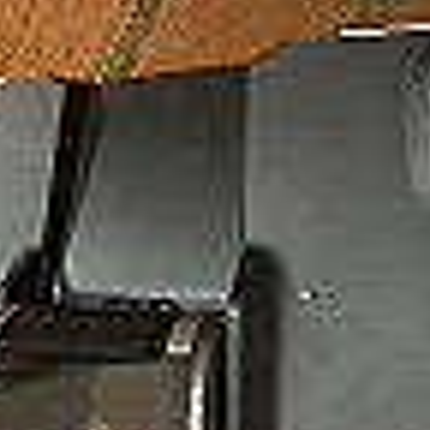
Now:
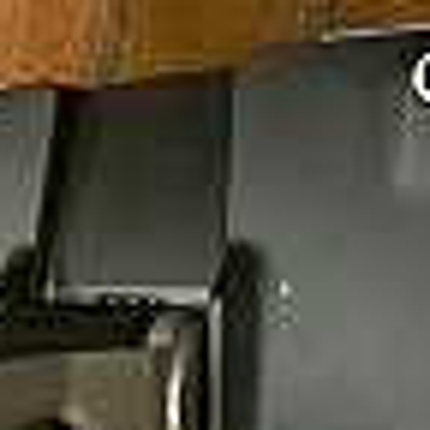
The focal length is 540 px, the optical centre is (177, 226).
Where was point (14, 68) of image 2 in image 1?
[13, 57]
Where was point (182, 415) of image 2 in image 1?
[202, 425]
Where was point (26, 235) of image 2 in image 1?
[33, 236]
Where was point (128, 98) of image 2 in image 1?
[139, 92]
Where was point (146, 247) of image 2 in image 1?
[158, 249]
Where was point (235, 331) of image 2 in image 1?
[254, 335]
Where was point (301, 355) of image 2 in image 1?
[322, 363]
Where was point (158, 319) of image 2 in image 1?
[175, 327]
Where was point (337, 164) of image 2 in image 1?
[358, 166]
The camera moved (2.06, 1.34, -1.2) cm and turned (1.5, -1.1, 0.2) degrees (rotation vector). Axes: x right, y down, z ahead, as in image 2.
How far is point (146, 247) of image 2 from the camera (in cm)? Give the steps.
Same point in image 1: (158, 249)
Lens distortion: small
Without the rotation = (158, 249) rotated by (-1.5, 1.1, -0.2) degrees = (168, 263)
Parallax in x = 168 - 146 = 22 px
Pixels from centre = 168 - 177 = -9 px
Depth = (focal length * move right - pixels from centre * move ahead) / parallax = (540 * 2.06 - (-9) * (-1.2)) / 22 = (1112.4 - 10.8) / 22 = 1101.6 / 22 = 50.1 cm
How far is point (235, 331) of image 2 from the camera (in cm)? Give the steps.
Same point in image 1: (254, 335)
Lens distortion: small
Without the rotation = (254, 335) rotated by (-1.5, 1.1, -0.2) degrees = (265, 350)
Parallax in x = 265 - 235 = 30 px
Pixels from centre = 265 - 177 = 88 px
Depth = (focal length * move right - pixels from centre * move ahead) / parallax = (540 * 2.06 - 88 * (-1.2)) / 30 = (1112.4 - (-105.6)) / 30 = 1218 / 30 = 40.6 cm
